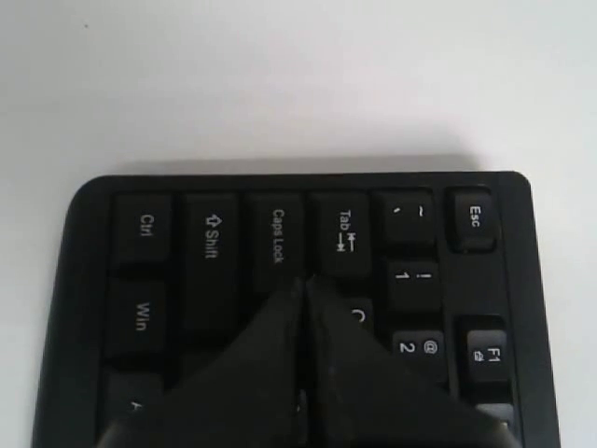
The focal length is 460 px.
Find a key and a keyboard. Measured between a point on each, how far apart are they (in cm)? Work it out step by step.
Key: at (342, 247), depth ≈ 13.1 cm
Keyboard: at (173, 260), depth ≈ 13.0 cm
Offset in the image plane ≈ 4.8 cm
Depth offset = 13.1 − 13.0 = 0.1 cm
Distance = √(offset in the image plane² + depth offset²) = √(4.8² + 0.1²) = 4.8 cm
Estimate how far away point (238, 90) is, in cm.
15.9
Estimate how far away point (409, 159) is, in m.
0.16
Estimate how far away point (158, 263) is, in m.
0.13
